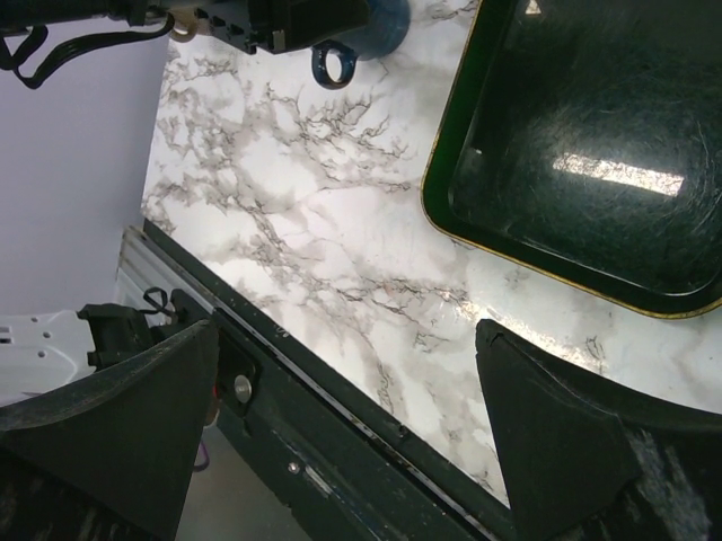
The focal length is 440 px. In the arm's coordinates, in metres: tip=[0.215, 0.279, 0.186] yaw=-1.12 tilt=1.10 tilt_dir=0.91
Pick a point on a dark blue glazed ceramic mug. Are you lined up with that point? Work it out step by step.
Dark blue glazed ceramic mug: at (379, 38)
Where the gripper would land if lowered straight down: (535, 313)
Error right in the picture ≈ -0.091 m
Error up in the picture ≈ 0.200 m
Picture right, in the arm's axes = (cos(yaw), sin(yaw)) = (cos(-1.12), sin(-1.12)) = (0.436, -0.900)
Picture up, in the arm's axes = (-sin(yaw), cos(yaw)) = (0.900, 0.436)
Move = error right × picture right + error up × picture up = -0.091 × (0.436, -0.900) + 0.200 × (0.900, 0.436) = (0.140, 0.169) m
New position = tip + move = (0.215, 0.279) + (0.140, 0.169) = (0.355, 0.448) m
Distance to move = √(0.140² + 0.169²) = 0.219 m
Lined up (within 0.02 m)? 0.219 ≥ 0.02, so no
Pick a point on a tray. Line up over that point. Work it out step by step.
Tray: at (575, 166)
Where the gripper would land if lowered straight down: (535, 313)
Error right in the picture ≈ 0.030 m
Error up in the picture ≈ 0.087 m
Picture right, in the arm's axes = (cos(yaw), sin(yaw)) = (cos(-1.12), sin(-1.12)) = (0.436, -0.900)
Picture up, in the arm's axes = (-sin(yaw), cos(yaw)) = (0.900, 0.436)
Move = error right × picture right + error up × picture up = 0.030 × (0.436, -0.900) + 0.087 × (0.900, 0.436) = (0.091, 0.011) m
New position = tip + move = (0.215, 0.279) + (0.091, 0.011) = (0.306, 0.290) m
Distance to move = √(0.091² + 0.011²) = 0.092 m
Lined up already (within 0.02 m)? 0.092 ≥ 0.02, so no
